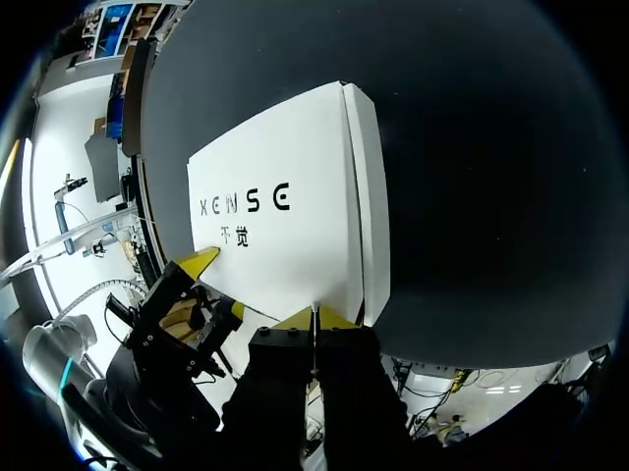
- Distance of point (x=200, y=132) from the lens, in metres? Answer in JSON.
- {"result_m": 0.229}
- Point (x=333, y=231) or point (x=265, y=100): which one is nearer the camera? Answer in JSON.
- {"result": "point (x=333, y=231)"}
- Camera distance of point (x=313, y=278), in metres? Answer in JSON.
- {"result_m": 0.104}
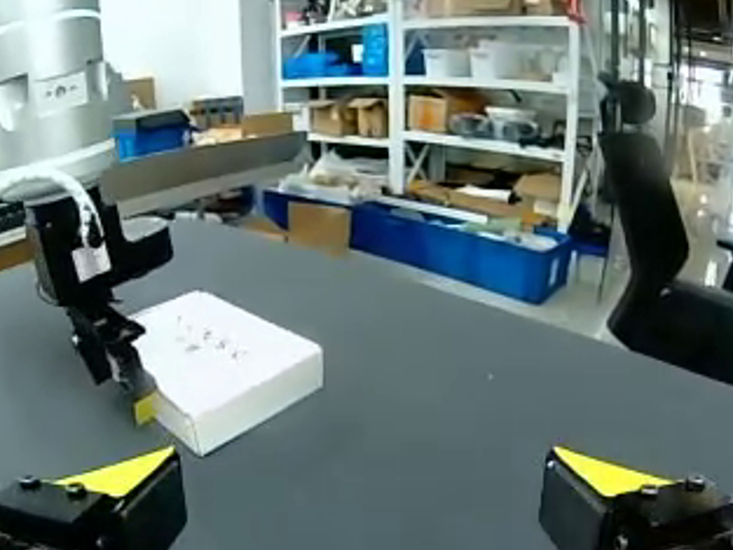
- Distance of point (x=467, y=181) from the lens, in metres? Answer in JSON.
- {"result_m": 3.208}
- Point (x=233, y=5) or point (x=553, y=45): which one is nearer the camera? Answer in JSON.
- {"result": "point (x=553, y=45)"}
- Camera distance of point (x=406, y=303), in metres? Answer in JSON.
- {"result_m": 0.606}
